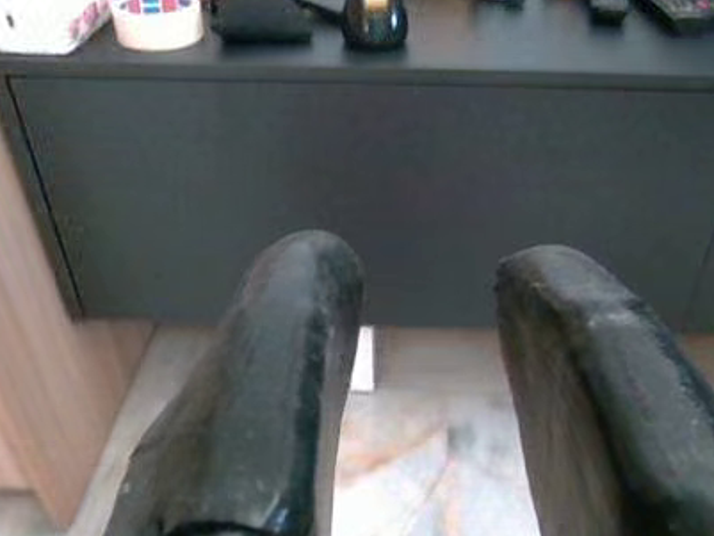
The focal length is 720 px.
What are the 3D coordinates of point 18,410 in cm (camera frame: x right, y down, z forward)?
(-38.0, 16.0, 82.1)

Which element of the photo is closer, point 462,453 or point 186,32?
point 186,32

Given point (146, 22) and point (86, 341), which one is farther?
point (86, 341)

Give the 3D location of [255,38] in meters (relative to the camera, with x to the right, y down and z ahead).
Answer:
(-0.108, -0.245, 0.776)

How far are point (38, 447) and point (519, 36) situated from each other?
0.732 m

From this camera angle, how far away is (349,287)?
91 millimetres

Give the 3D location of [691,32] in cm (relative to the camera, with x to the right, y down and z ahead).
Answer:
(37.9, -26.7, 79.7)

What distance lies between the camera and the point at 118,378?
1083 millimetres

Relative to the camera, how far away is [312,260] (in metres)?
0.085

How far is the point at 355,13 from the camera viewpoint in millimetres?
752

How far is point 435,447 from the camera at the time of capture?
103.9 centimetres

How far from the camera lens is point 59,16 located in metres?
0.718

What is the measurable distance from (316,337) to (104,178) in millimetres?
793

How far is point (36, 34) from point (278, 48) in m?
0.234

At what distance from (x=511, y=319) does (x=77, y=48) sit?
2.492ft

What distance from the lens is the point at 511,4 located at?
0.877 m

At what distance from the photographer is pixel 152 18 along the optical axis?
741 millimetres

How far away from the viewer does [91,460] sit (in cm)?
99.5

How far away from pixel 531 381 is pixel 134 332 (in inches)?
44.19

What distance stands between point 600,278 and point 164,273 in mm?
844
